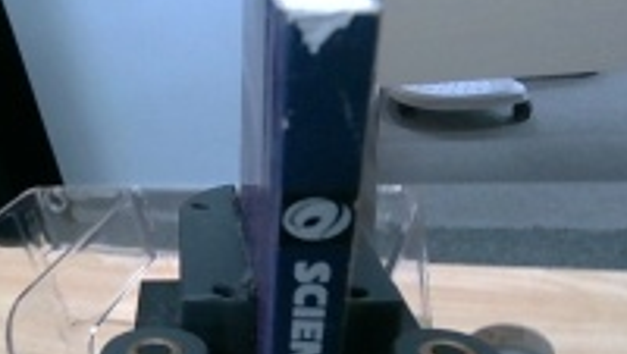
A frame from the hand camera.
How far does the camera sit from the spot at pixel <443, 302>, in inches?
18.4 inches.

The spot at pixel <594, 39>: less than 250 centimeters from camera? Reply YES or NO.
YES.

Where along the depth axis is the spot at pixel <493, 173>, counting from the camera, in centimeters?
179.3 centimeters.

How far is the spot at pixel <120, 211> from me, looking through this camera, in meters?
0.377 meters.

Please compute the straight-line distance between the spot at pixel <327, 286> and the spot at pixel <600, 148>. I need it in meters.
1.884 meters.

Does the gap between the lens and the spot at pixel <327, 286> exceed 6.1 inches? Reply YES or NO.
NO.

